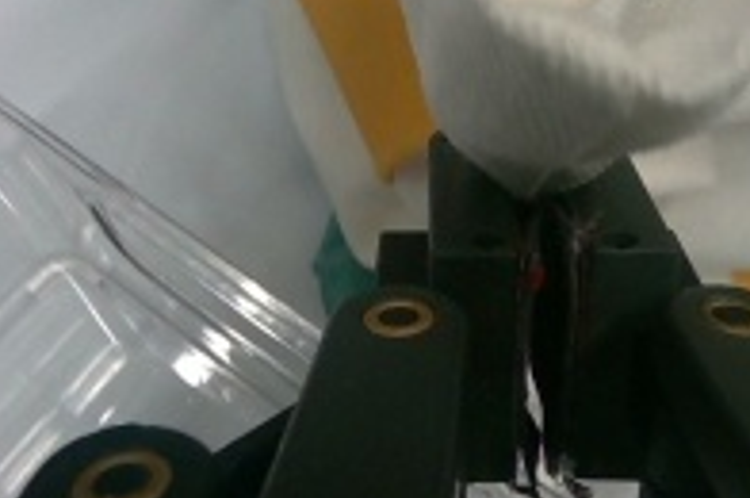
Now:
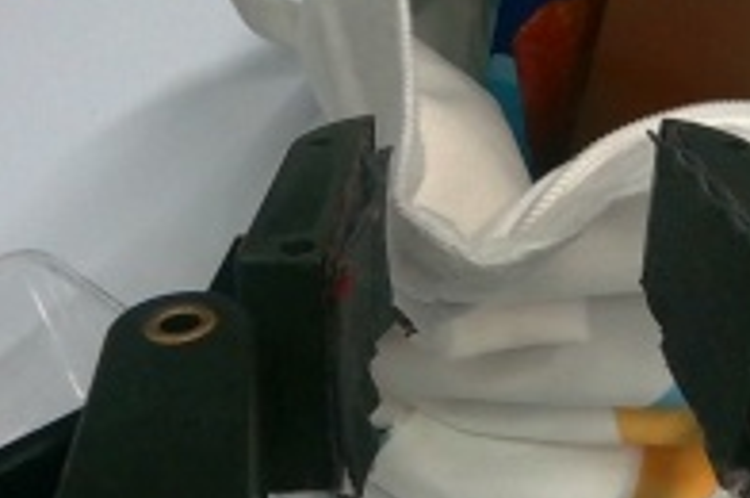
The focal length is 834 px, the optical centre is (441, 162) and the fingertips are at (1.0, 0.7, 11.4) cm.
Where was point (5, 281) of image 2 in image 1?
out of view
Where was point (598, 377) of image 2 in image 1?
[718, 235]
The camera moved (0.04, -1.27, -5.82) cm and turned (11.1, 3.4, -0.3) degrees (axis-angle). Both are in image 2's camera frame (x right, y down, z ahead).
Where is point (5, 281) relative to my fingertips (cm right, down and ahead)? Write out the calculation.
Same point in image 1: out of view, so can't triangulate
Estimated depth ≈ 18.7 cm
Right of the camera = (x - centre x) * depth / focal length = (5 - 441) * 18.7 / 834 = -9.8 cm
Down from the camera = (y - centre y) * depth / focal length = (281 - 162) * 18.7 / 834 = 2.7 cm
From the fingertips = (right, down, depth) - fingertips = (-9.8, 2.7, 18.7) - (1.0, 0.7, 11.4) = (-10.8, 2.0, 7.3) cm
Would the fingertips close on that exact spot? no
